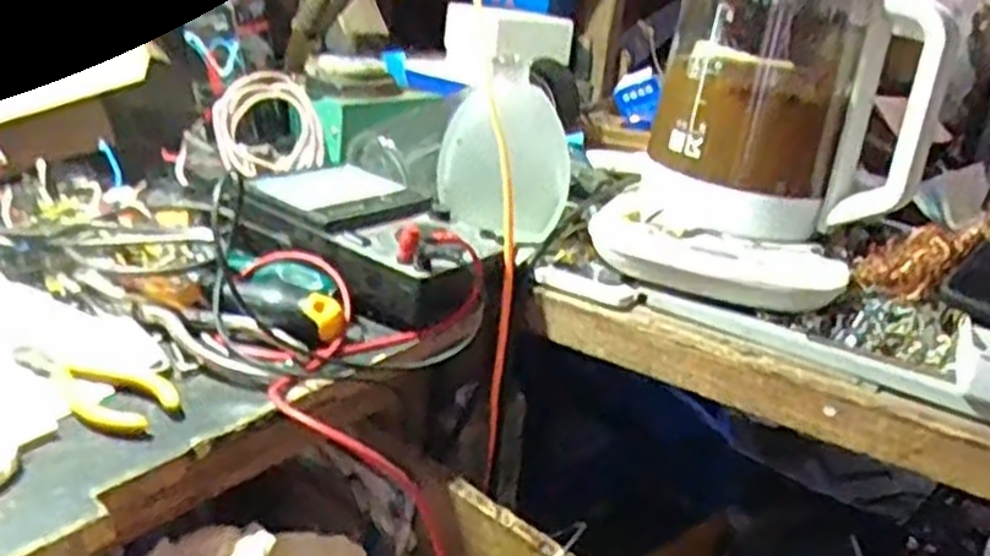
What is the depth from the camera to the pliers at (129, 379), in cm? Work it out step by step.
Edges: (17, 361), (177, 390)
Physical size across the line of sight ≈ 8.1 cm
Size in the image = √((177 - 17)² + (390 - 361)²) = 163 px
Focal length ≈ 870 px
Depth = focal length × physical size / size in the image = 870 × 8.1 / 163 = 43.2 cm
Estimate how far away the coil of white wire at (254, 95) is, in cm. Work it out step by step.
Edges: (212, 124), (322, 125)
Physical size across the line of sight ≈ 8.8 cm
Size in the image = √((322 - 212)² + (125 - 124)²) = 110 px
Depth = focal length × physical size / size in the image = 870 × 8.8 / 110 = 69.6 cm
